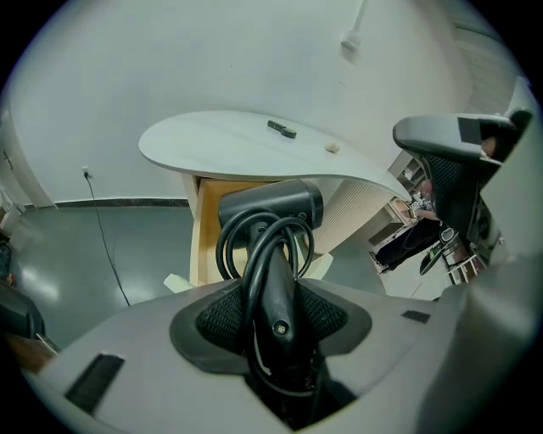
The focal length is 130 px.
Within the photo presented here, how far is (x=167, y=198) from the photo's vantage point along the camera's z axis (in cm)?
86.7

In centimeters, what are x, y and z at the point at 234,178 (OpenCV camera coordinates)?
(-5.5, -5.8, 18.3)

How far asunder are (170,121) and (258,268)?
0.50 metres

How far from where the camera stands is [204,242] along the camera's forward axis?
0.29m

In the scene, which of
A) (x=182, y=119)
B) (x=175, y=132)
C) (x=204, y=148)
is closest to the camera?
(x=204, y=148)

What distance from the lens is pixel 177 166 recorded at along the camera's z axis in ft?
0.52

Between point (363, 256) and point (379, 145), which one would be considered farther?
point (363, 256)

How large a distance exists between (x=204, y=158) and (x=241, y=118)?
37.4cm

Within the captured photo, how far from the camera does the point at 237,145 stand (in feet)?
0.79

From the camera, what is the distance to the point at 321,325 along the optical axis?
6.8cm

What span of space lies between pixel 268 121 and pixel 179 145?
0.33m

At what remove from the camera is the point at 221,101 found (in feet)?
1.58

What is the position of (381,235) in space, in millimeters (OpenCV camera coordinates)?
(1386, 232, 1319)

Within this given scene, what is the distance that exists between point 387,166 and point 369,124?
574 mm

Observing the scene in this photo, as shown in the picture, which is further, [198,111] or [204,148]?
[198,111]

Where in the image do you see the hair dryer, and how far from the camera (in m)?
[271, 204], 0.140 m

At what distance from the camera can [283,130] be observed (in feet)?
1.18

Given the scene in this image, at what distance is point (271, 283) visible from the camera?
95mm
